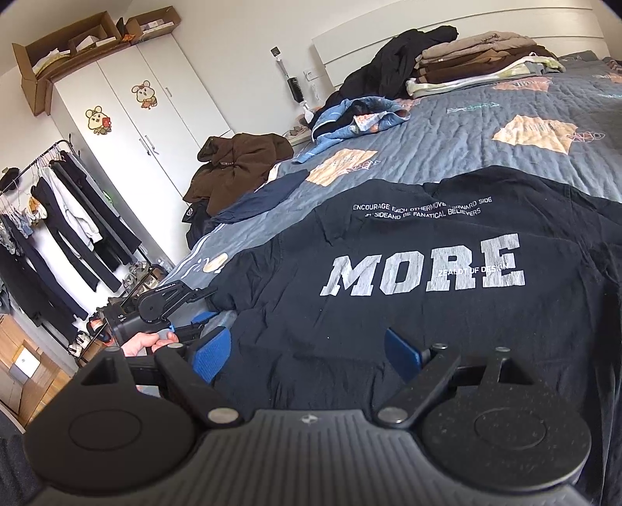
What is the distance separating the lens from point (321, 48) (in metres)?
1.437

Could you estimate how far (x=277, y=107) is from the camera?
1.993 m

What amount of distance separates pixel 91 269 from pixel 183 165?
3.655ft

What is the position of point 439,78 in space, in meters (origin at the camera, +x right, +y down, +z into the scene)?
(0.535, -0.745, 0.911)

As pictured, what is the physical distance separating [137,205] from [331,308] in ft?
6.262

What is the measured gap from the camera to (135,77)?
5.297ft

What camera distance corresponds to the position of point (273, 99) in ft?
6.427

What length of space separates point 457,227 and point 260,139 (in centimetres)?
100.2

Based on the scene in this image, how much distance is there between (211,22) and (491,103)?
84.61 inches

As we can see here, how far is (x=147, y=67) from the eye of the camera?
1.680 metres

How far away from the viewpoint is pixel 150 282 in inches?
79.83

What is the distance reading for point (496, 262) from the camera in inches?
10.86

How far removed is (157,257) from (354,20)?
2.100 m

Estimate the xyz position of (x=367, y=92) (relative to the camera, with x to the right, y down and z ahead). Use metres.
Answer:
(0.274, -0.772, 1.136)

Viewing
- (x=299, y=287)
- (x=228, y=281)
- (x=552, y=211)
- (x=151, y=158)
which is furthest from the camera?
(x=151, y=158)

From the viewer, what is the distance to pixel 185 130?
201.6 cm

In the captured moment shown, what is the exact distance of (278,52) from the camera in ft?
5.382

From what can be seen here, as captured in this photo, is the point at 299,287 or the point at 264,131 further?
the point at 264,131

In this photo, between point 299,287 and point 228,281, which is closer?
point 299,287

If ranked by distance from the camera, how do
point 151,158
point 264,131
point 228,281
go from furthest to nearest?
1. point 264,131
2. point 151,158
3. point 228,281

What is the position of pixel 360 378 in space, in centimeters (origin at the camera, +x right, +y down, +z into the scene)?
(5.1, 11.0, 25.8)

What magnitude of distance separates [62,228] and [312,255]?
6.450ft

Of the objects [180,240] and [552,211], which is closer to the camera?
[552,211]
